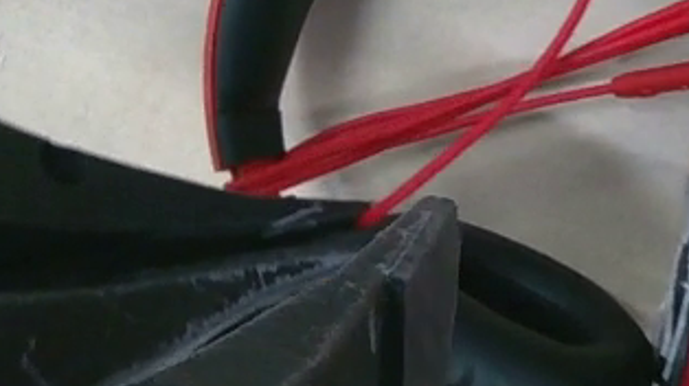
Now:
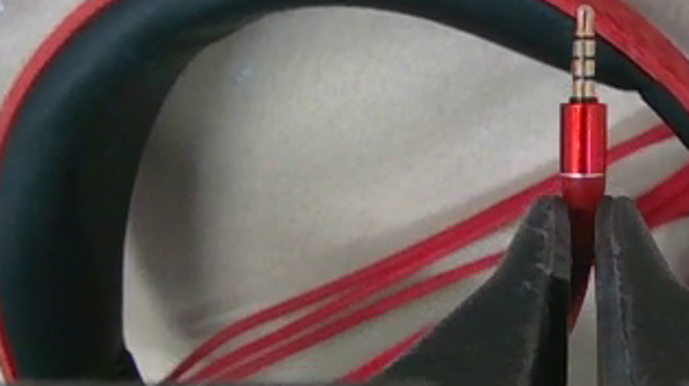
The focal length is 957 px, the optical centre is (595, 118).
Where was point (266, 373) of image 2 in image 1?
[371, 176]
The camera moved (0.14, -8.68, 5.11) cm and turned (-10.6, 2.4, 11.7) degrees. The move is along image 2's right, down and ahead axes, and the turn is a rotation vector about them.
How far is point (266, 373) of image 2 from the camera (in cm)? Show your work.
Same point in image 1: (371, 176)
Lens distortion: small
Corrected for the turn = (371, 176) rotated by (10.6, -2.4, -11.7) degrees = (327, 48)
Parallax in y = 48 - 373 = -325 px
Pixels from centre = 48 - 118 = -70 px
Depth = (focal length * move down - pixels from centre * move ahead) / parallax = (957 * (-8.68) - (-70) * 5.11) / (-325) = (-8306.76 - (-357.7)) / (-325) = -7949.06 / (-325) = 24.5 cm
